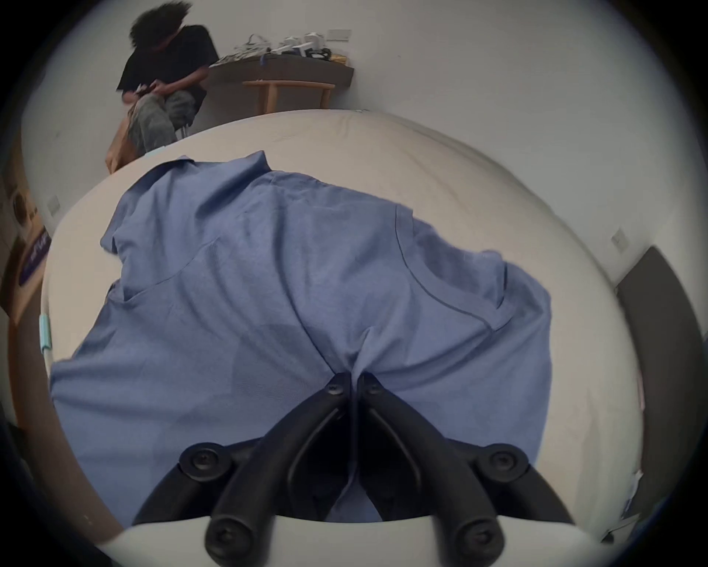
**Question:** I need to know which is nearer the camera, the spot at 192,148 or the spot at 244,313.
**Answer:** the spot at 244,313

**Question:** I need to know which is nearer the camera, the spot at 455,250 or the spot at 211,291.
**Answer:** the spot at 211,291

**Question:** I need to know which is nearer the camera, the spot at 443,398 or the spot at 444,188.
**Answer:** the spot at 443,398

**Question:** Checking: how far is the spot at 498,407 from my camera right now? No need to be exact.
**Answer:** 12 centimetres

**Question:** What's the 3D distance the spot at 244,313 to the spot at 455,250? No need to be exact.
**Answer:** 20 centimetres

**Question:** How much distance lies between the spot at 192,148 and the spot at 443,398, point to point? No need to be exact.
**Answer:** 51 centimetres

